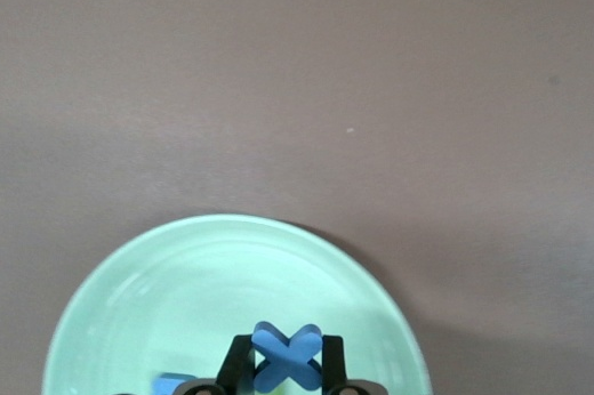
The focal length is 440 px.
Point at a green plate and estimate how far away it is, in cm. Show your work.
Position in the image: (165, 305)
Edges: (58, 326), (395, 306)
Apparent size = sqrt((395 - 58)^2 + (326 - 306)^2) = 338 px
True size: about 17.4 cm
Distance = focal length * true size / apparent size = 440 * 17.4 / 338 = 22.7 cm
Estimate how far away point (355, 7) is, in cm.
24.3
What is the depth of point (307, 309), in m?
0.238
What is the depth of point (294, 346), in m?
0.151
